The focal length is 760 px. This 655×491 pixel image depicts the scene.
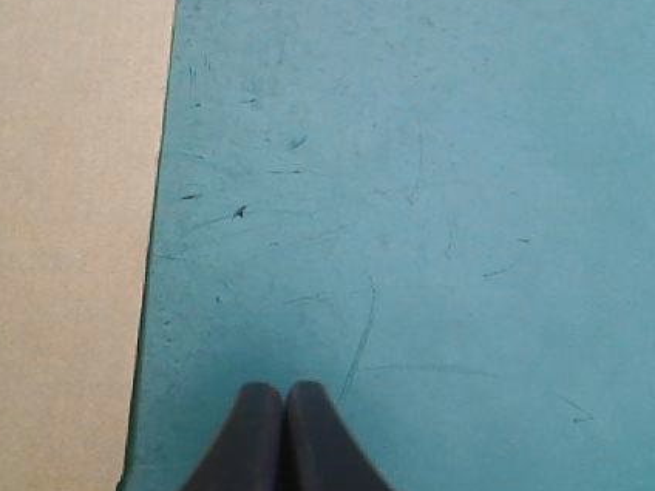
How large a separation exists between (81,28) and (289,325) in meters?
0.131

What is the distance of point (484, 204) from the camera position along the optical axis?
277mm

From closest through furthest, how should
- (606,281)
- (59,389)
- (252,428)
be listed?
(252,428) < (59,389) < (606,281)

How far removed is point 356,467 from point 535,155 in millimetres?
210

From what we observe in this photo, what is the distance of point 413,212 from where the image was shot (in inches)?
10.80

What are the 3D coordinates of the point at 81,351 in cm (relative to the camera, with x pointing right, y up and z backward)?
(-8.3, -3.6, -25.1)

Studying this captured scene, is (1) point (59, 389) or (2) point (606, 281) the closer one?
(1) point (59, 389)

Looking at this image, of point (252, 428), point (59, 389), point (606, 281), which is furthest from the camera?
point (606, 281)

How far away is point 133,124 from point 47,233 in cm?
4.9

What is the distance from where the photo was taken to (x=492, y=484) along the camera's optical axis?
0.264 metres

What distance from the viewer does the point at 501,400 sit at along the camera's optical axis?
268 mm

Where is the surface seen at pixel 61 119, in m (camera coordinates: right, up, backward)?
(-0.095, 0.045, -0.265)

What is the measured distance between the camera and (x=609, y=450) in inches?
10.61

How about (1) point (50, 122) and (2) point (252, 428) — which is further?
(1) point (50, 122)

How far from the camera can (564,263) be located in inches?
10.90

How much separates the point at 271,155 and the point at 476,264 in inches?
3.24

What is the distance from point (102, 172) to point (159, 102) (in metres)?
0.033

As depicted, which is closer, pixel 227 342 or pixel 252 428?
pixel 252 428

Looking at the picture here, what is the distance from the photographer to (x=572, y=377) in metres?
0.272

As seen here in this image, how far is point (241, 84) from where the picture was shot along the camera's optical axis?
0.275 meters

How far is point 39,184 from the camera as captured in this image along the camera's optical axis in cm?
25.8

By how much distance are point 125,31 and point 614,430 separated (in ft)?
0.725

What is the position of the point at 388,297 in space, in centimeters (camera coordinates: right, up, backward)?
(2.1, -1.8, -26.9)
